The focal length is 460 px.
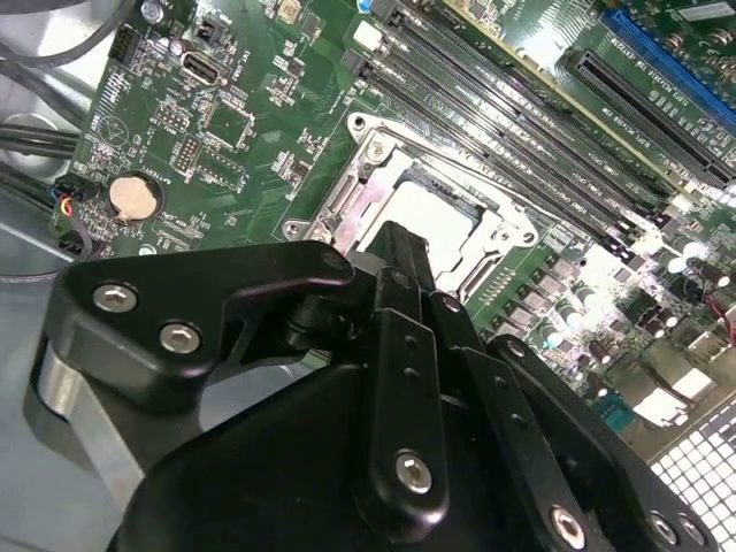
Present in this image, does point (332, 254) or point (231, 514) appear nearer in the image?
point (231, 514)

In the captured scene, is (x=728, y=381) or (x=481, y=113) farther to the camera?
(x=728, y=381)

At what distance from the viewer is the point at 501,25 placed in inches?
7.02

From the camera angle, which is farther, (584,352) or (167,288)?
(584,352)

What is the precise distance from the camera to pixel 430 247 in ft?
0.691

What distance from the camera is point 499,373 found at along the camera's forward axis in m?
0.097

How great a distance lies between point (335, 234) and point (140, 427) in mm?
149

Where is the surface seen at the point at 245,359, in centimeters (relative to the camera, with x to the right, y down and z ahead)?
(-2.7, 1.9, 10.1)

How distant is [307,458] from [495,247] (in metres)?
0.168

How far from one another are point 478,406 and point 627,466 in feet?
0.105

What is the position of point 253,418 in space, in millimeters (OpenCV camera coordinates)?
(-17, 22, 69)

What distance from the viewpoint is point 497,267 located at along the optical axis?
22.4 centimetres

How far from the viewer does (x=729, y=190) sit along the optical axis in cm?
20.9

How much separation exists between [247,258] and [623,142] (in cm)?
17.4

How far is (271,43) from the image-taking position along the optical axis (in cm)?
18.0

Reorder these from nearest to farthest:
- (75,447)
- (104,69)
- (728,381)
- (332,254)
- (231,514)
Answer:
1. (231,514)
2. (75,447)
3. (332,254)
4. (104,69)
5. (728,381)

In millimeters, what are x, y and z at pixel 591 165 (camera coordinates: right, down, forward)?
(100, -48, 200)

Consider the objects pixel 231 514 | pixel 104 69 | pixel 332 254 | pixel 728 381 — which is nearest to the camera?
pixel 231 514

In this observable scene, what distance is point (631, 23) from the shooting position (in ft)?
0.554

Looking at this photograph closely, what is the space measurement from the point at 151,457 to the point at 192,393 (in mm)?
10

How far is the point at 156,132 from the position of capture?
0.638ft

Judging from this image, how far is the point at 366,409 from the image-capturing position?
74 millimetres

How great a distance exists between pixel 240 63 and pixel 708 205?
0.221 meters
